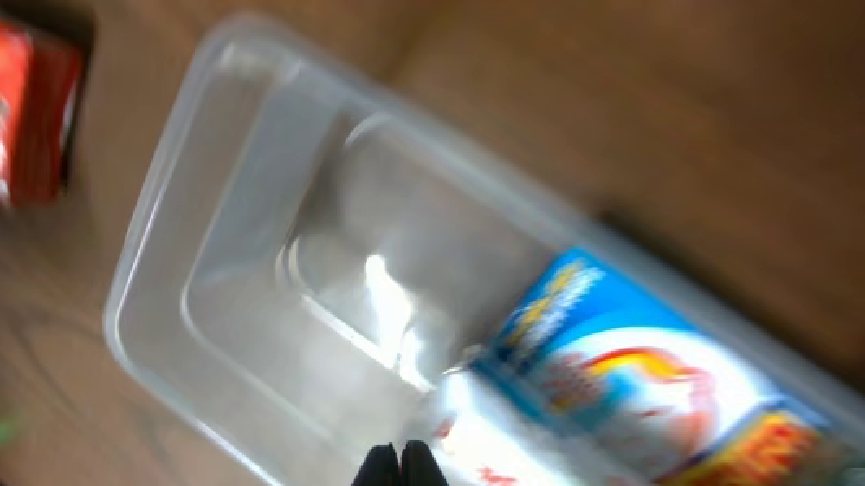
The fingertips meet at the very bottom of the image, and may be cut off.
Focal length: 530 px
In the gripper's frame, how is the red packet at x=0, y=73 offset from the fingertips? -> 186 mm left / 62 mm up / 190 mm forward
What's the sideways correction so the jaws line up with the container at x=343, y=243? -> 27 mm left
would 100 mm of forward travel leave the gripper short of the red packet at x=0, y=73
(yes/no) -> Yes
